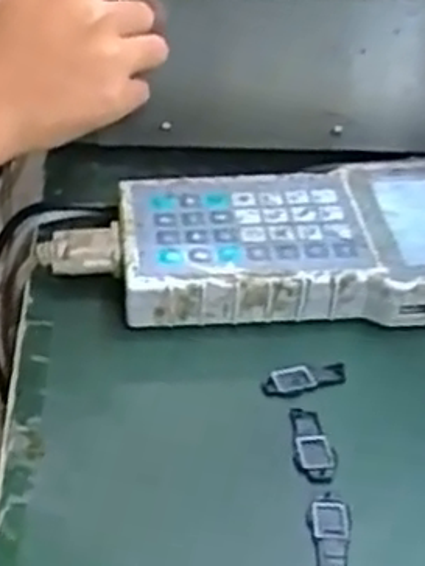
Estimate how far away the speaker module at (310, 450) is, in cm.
42.7
